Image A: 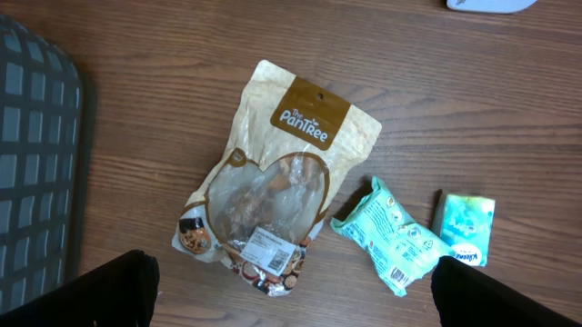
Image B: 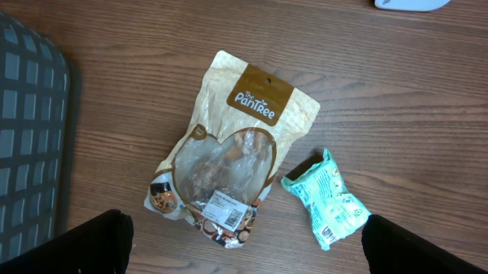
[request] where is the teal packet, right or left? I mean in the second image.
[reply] right
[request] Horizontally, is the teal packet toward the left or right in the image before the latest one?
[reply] right
